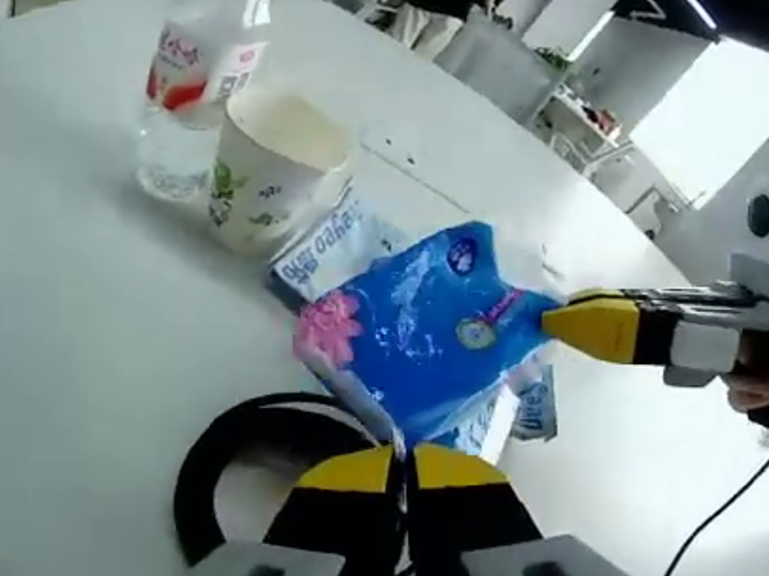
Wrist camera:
1. Would the left-right distance between the blue tissue pack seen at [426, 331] and the bottle seen at [212, 46] start shrinking if the blue tissue pack rolled toward the left of the picture?
yes
2. To bring the blue tissue pack horizontally closer to the bottle seen at [212, 46], is moving it leftward in the image the wrong way?
no
